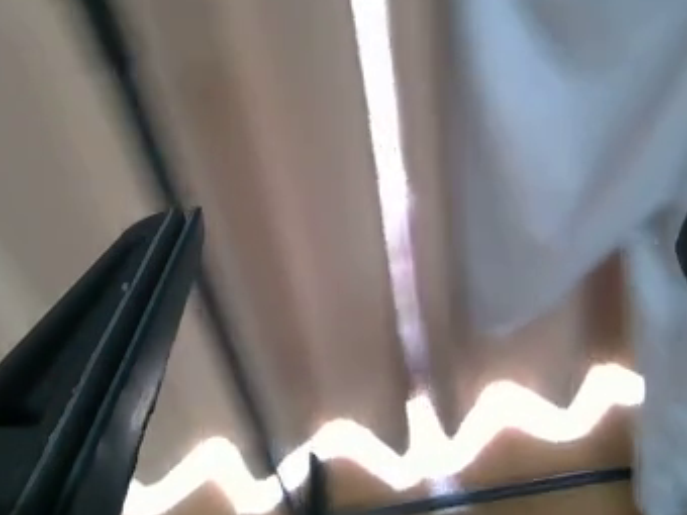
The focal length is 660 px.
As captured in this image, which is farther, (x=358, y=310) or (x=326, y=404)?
(x=326, y=404)

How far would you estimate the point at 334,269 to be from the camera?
74.6 centimetres

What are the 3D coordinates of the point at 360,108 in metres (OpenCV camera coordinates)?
(0.014, -0.132, 0.586)

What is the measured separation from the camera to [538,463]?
36.22 inches

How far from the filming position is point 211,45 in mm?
593

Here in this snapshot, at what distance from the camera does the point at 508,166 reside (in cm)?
53.2

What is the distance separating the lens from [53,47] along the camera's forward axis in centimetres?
57.6

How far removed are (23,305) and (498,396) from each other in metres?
0.627

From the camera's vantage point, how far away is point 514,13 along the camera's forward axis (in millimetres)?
472

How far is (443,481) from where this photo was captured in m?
0.929

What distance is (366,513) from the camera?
91.2 cm

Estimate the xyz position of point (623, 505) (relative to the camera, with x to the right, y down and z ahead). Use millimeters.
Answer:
(370, 331, 855)

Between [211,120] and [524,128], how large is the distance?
0.972 feet

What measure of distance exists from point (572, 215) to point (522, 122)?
82mm

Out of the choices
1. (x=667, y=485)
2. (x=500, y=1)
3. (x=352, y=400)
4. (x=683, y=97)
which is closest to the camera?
(x=683, y=97)

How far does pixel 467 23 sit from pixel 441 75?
0.065m

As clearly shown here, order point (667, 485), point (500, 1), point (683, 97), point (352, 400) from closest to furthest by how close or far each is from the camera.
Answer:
point (683, 97) < point (500, 1) < point (667, 485) < point (352, 400)

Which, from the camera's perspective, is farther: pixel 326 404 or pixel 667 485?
pixel 326 404

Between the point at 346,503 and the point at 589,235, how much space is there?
0.599 metres

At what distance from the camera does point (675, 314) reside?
512 mm

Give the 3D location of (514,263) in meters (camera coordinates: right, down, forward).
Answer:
(0.157, 0.006, 0.607)

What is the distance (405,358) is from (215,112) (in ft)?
1.262

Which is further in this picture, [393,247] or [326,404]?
[326,404]
